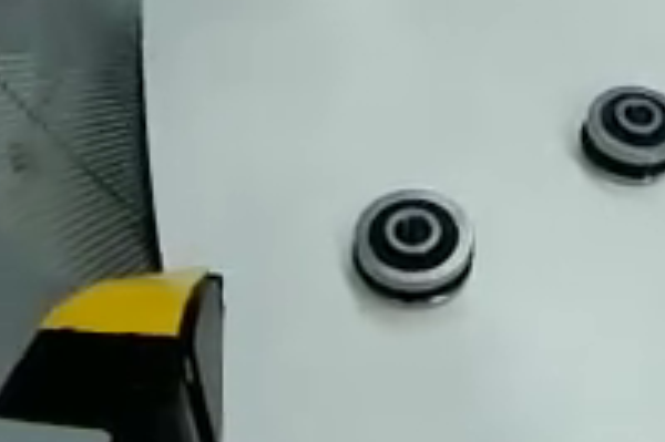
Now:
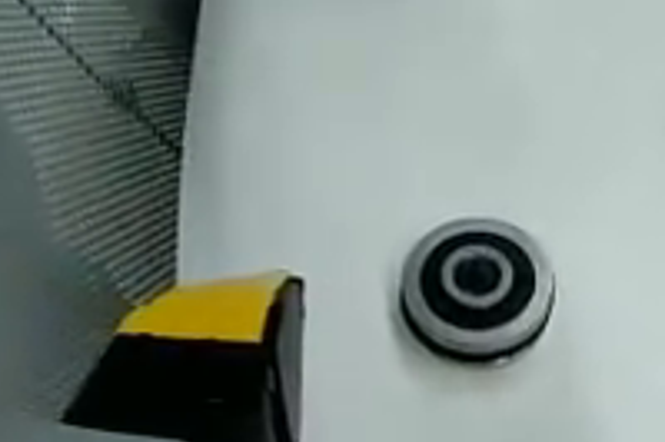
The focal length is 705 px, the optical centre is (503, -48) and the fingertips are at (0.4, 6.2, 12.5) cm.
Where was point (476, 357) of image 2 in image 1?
[417, 295]
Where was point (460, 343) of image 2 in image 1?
[404, 284]
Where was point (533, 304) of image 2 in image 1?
[458, 251]
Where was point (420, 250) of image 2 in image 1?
[367, 215]
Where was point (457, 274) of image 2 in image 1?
[397, 230]
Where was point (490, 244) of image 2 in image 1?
[421, 207]
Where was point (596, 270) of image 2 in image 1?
[502, 225]
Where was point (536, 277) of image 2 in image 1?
[459, 232]
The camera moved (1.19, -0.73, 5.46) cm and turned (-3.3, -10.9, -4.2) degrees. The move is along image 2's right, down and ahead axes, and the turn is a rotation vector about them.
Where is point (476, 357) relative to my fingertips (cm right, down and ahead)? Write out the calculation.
In image 1: (417, 295)
Lens distortion: too large to triangulate
Depth by eye ≈ 16.4 cm
Right of the camera ≈ -0.7 cm
Down from the camera ≈ 10.7 cm
Offset = (right, down, depth) - fingertips = (-0.7, 10.7, 16.4) - (0.4, 6.2, 12.5) = (-1.1, 4.5, 3.9) cm
Between the fingers? no
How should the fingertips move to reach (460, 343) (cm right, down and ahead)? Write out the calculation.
In image 1: (404, 284)
Lens distortion: too large to triangulate
Depth by eye ≈ 16.1 cm
Right of the camera ≈ -1.1 cm
Down from the camera ≈ 10.1 cm
Offset = (right, down, depth) - fingertips = (-1.1, 10.1, 16.1) - (0.4, 6.2, 12.5) = (-1.5, 3.9, 3.6) cm
Between the fingers? no
